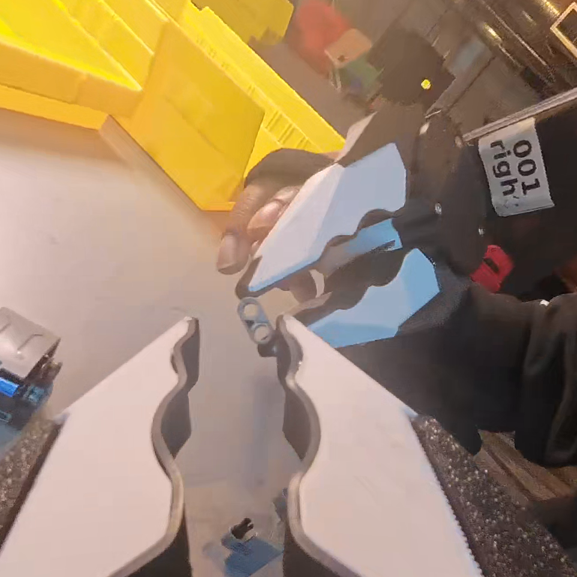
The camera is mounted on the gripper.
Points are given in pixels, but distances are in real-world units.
1. What's the straight distance from pixel (435, 413) over to pixel (561, 361)?
roughly 10.3 centimetres
2. From this vantage point, how far off is pixel (221, 301)?
roughly 35.6 centimetres
3. Can you tell how far pixel (389, 63) is from the camera?
roughly 465.5 centimetres
4. Give me the range from the camera to pixel (435, 413).
roughly 41.7 centimetres
5. So how much further back is pixel (561, 361) than pixel (426, 125), then?
roughly 16.7 centimetres
6. Looking at this photo, is pixel (514, 44) or pixel (568, 250) farther from where the picture was taken?
pixel (514, 44)
7. need distance pixel (426, 125) to pixel (389, 63)
roughly 481.6 centimetres
